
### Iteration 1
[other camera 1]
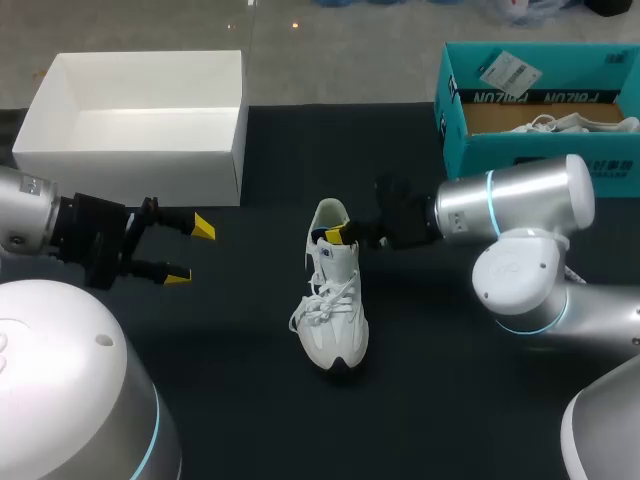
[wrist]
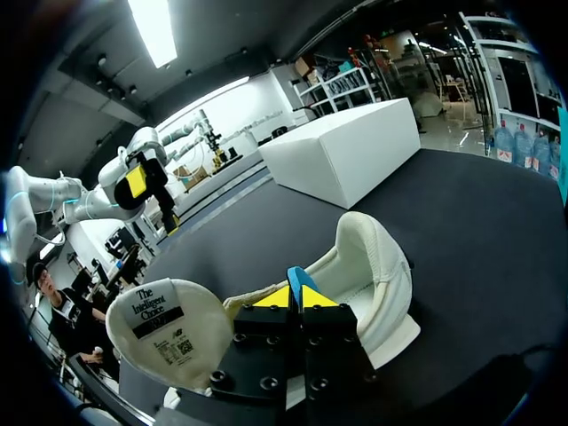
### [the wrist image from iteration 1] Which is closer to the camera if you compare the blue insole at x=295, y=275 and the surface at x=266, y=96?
Should be the blue insole at x=295, y=275.


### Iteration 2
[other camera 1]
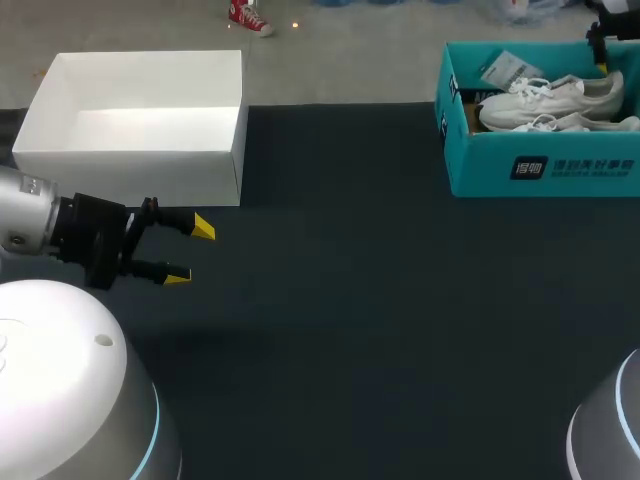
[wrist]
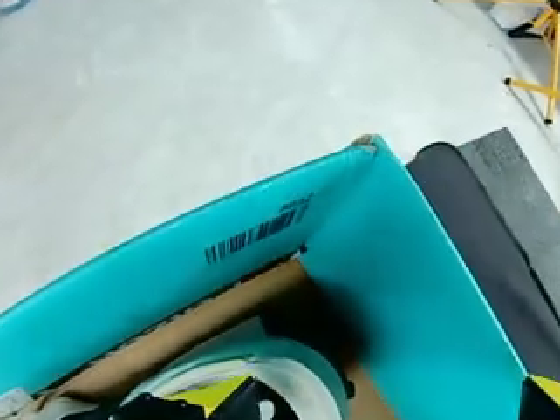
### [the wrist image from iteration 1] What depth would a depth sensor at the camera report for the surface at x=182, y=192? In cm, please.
Maybe 377 cm.

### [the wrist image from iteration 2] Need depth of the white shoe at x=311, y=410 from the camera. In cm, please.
It's about 12 cm away.

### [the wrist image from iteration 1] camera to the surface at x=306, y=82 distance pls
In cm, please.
Somewhere near 401 cm.

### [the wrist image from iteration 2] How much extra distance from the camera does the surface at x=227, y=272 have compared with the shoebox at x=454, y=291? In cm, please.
The surface at x=227, y=272 is farther by 7 cm.

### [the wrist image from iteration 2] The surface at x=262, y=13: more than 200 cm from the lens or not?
no

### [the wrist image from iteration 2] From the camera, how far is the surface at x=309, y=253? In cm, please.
I'd estimate 22 cm.

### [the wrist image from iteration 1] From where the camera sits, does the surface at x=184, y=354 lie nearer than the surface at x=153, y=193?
yes

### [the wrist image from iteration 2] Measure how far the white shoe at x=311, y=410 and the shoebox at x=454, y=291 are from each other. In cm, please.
It's about 7 cm.

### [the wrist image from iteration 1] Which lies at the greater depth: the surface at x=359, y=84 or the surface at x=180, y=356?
The surface at x=359, y=84 is more distant.

